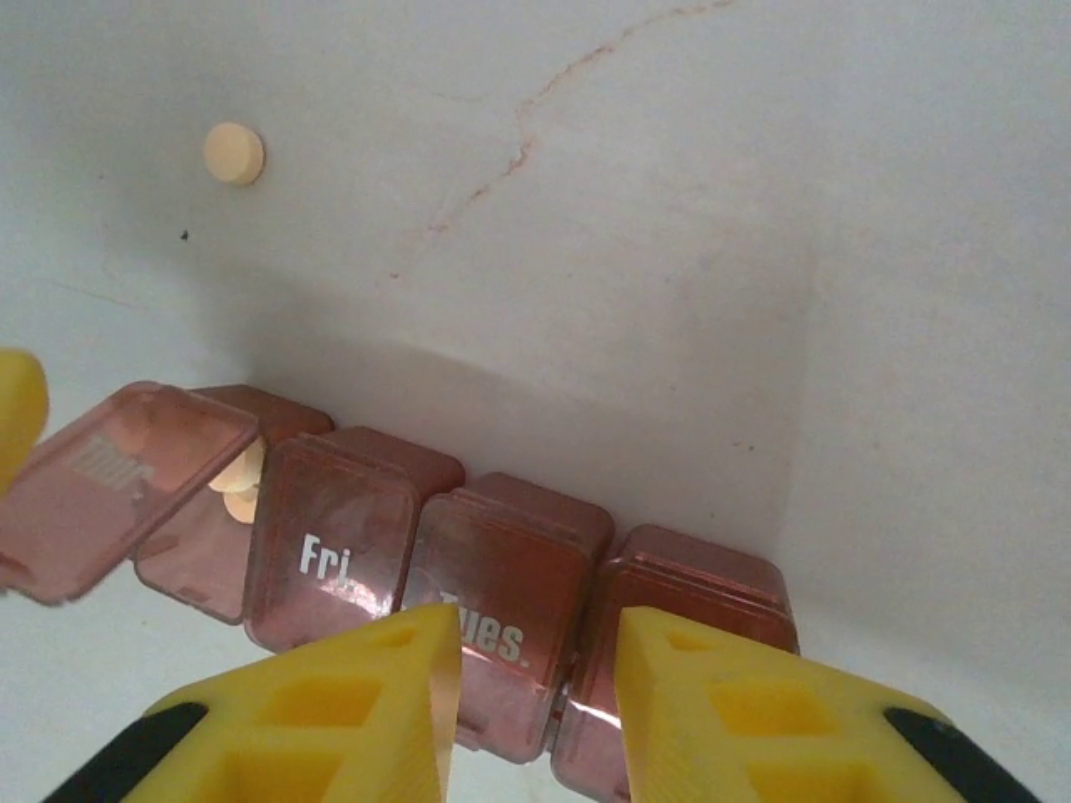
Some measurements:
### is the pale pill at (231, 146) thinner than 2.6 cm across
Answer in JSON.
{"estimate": true}

